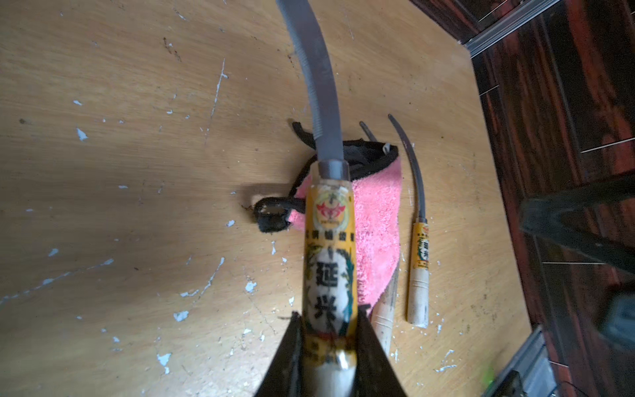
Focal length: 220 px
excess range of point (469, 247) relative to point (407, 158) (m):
0.066
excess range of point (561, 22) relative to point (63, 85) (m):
0.358
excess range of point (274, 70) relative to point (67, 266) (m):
0.110
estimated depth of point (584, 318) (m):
0.486
